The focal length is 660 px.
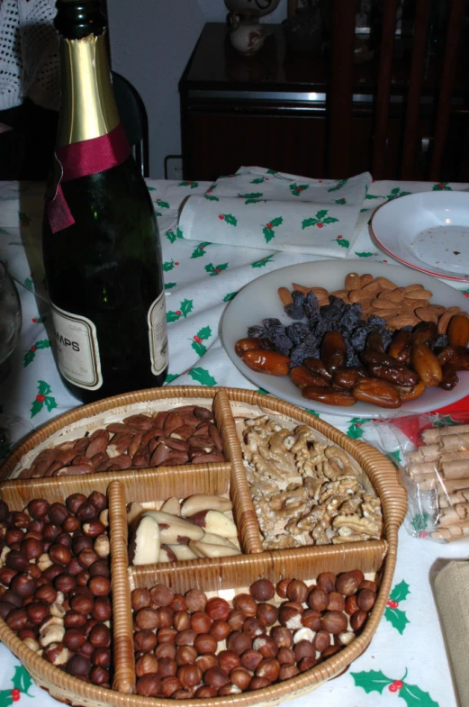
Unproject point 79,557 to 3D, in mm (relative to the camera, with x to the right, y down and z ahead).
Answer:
(-120, 158, 513)

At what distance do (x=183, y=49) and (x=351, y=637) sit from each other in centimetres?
215

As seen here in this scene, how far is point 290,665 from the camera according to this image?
46 centimetres

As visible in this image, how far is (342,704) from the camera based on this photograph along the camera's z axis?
46 centimetres

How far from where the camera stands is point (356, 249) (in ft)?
3.20

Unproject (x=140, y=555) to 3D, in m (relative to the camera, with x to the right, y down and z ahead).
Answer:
(-0.07, 0.16, 0.51)

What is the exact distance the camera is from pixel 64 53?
58cm

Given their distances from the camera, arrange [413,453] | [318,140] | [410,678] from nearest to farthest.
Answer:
[410,678]
[413,453]
[318,140]

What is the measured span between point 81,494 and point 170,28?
2.03 m

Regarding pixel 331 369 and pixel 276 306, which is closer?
pixel 331 369

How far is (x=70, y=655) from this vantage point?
460 millimetres

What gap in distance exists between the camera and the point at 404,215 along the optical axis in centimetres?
101

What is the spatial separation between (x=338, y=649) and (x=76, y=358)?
1.14 feet

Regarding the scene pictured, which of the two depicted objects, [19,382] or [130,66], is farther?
[130,66]

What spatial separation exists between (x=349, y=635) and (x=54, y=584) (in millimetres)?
223

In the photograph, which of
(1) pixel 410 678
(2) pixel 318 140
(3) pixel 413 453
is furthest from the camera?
(2) pixel 318 140

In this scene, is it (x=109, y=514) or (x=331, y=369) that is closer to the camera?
(x=109, y=514)

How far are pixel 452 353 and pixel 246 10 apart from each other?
1.62 m

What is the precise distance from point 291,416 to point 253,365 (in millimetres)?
103

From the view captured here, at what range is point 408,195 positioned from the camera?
3.35ft

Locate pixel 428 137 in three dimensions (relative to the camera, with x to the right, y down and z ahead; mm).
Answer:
(546, -610, 1867)

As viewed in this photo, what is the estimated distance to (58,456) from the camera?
588 mm

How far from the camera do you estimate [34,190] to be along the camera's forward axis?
105cm
